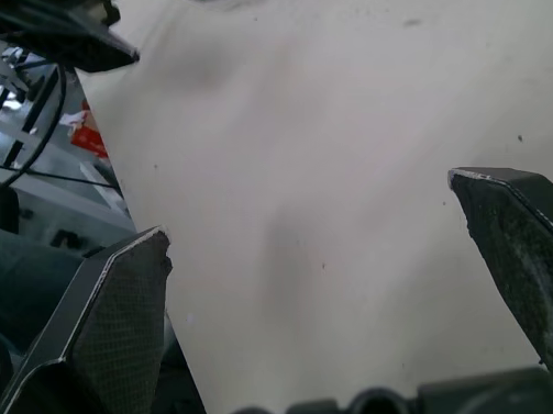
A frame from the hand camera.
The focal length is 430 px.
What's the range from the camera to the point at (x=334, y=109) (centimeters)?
Roughly 16.1cm
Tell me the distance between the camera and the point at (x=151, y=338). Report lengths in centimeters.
Roughly 8.5cm
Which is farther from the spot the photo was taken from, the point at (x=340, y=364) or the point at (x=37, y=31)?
The point at (x=37, y=31)
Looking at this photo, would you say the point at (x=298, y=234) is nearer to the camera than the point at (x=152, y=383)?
No
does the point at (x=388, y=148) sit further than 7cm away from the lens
Yes
